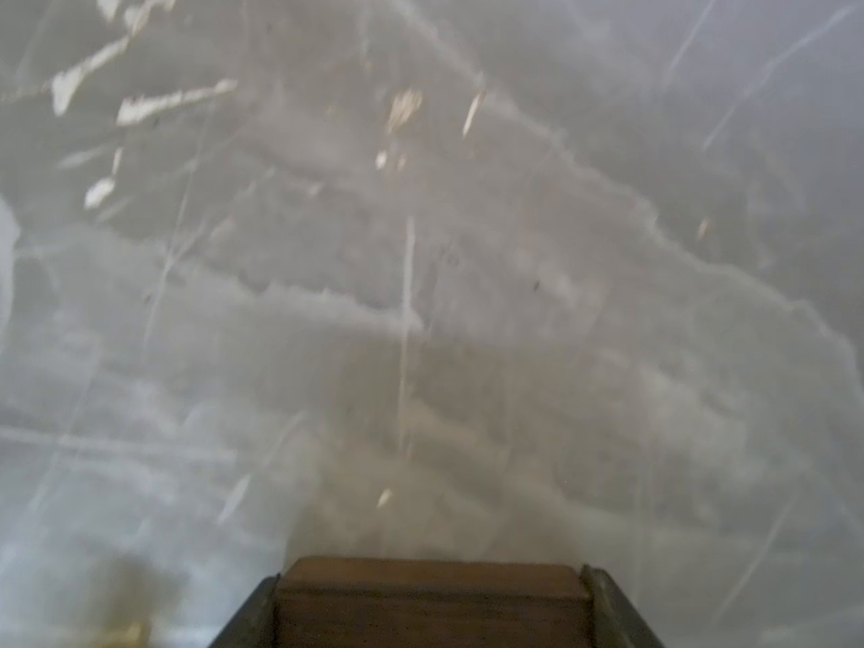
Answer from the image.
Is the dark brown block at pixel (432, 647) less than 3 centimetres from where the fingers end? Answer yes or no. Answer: yes
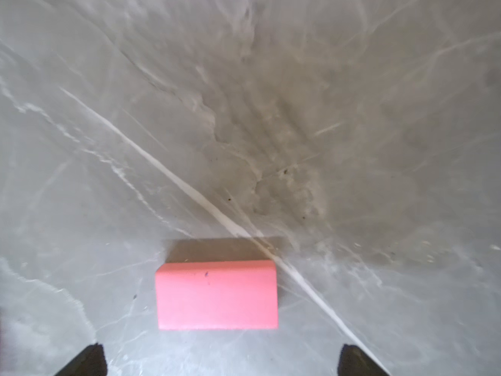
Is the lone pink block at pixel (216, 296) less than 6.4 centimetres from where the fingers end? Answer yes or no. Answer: yes
